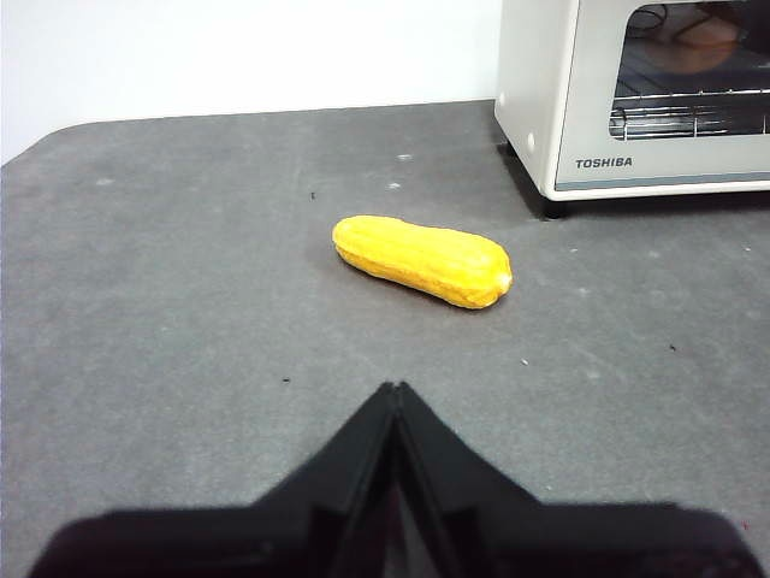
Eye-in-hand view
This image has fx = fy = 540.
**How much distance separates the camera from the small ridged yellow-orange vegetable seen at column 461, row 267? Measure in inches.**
I'd say 12.9 in.

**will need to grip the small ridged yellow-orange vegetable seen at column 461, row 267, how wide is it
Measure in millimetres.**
It measures about 40 mm.

